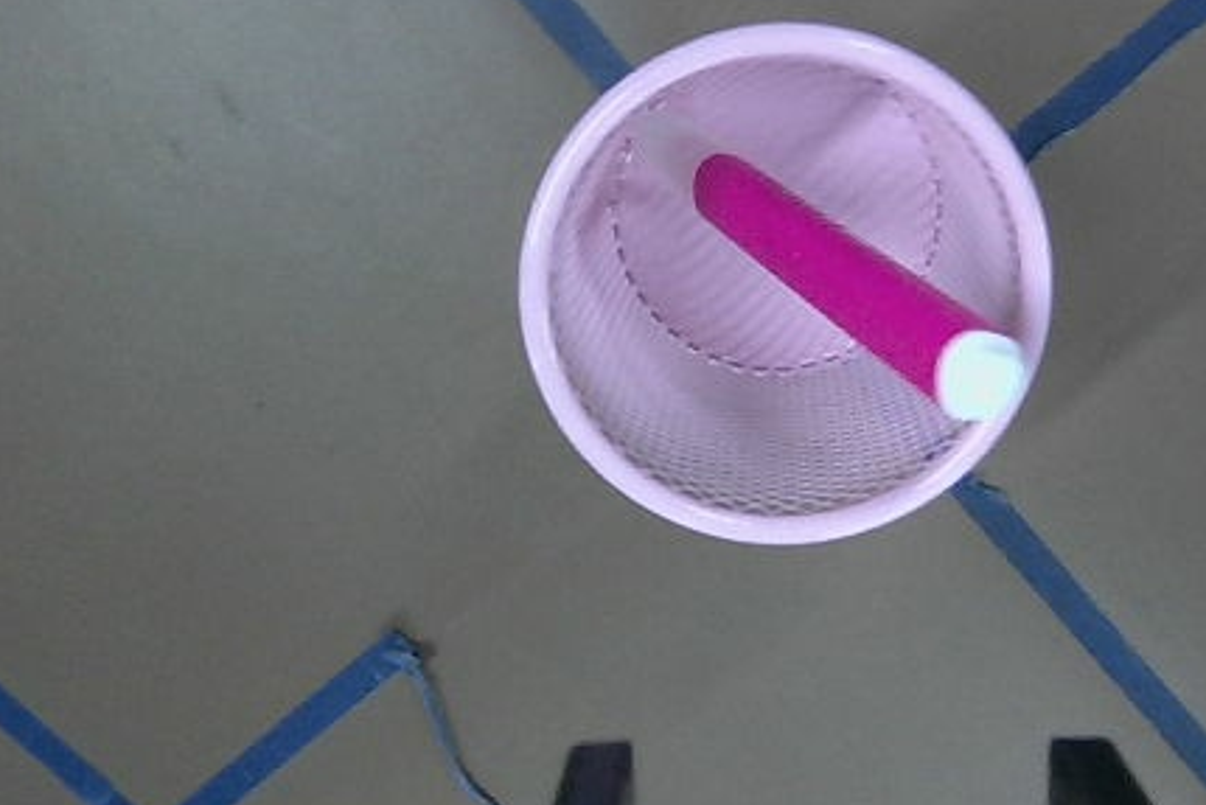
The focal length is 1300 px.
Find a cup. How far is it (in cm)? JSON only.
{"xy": [685, 469], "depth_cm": 24.6}
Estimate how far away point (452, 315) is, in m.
0.324
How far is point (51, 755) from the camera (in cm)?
35.8
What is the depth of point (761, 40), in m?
0.210
